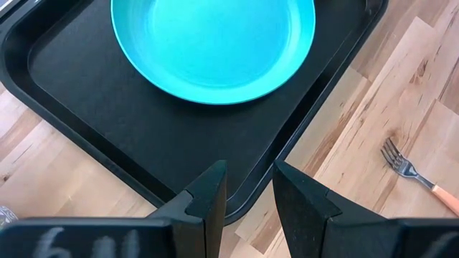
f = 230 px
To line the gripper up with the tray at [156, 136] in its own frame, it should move 10.2 cm to the left and 4.9 cm down.
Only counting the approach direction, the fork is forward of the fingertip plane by 18.7 cm.
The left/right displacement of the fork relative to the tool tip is 22.3 cm to the right.
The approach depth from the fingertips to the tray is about 17.0 cm.
